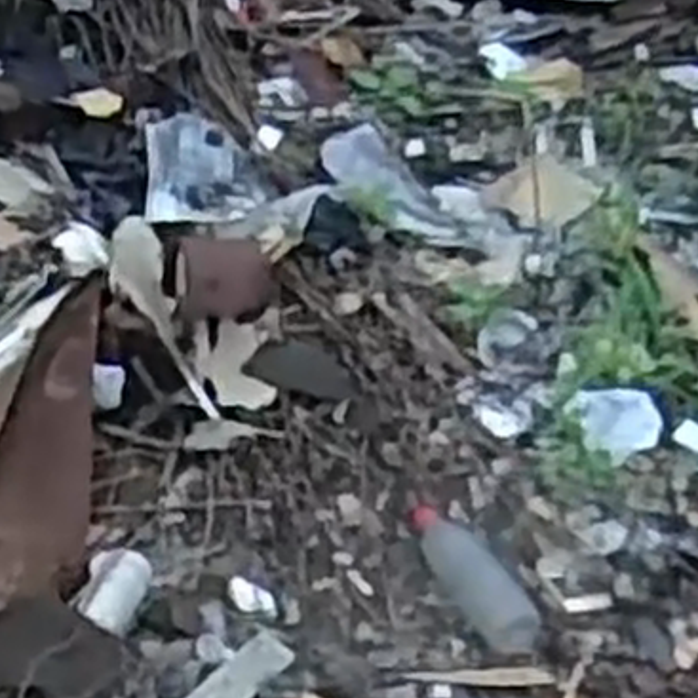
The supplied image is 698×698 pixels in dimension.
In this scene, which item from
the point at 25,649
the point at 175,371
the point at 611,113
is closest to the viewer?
the point at 25,649

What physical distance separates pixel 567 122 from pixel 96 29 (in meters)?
0.83

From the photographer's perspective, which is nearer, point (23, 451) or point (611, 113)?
point (23, 451)

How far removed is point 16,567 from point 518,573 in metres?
0.63

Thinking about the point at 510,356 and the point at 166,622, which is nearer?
the point at 166,622

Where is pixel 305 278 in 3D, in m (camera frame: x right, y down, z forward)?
(-0.068, -0.108, 2.283)

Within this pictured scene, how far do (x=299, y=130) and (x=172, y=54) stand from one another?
250 mm

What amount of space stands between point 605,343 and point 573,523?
0.35 meters

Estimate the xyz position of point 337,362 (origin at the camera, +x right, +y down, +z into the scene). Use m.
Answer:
(-0.017, 0.019, 2.153)

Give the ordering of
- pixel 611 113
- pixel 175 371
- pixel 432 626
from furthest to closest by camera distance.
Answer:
1. pixel 611 113
2. pixel 175 371
3. pixel 432 626

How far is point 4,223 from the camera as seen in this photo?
6.898ft

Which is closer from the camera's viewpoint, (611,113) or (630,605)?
(630,605)

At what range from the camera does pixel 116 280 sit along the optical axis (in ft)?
6.84

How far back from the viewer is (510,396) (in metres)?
2.15

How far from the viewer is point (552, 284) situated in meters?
2.33

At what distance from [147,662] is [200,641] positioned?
81mm

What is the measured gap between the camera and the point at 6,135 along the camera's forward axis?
7.230 feet

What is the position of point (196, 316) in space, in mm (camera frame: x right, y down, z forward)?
(-208, -44, 2029)

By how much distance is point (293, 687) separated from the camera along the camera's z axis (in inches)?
68.08

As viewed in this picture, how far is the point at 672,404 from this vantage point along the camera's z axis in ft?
7.04

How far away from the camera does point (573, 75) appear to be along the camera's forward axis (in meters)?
2.75

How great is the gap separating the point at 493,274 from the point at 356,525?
58.4 centimetres

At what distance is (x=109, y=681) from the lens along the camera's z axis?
1668 millimetres
